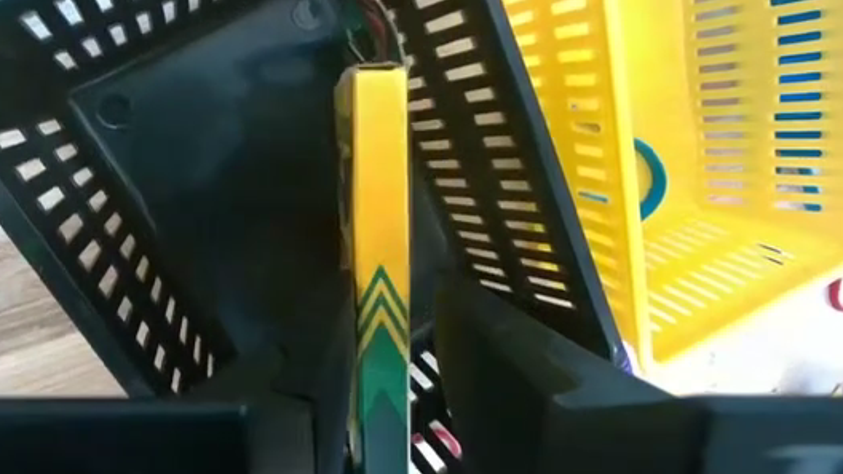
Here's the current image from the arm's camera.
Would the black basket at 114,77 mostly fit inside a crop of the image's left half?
Yes

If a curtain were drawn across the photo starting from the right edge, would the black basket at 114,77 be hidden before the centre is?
No

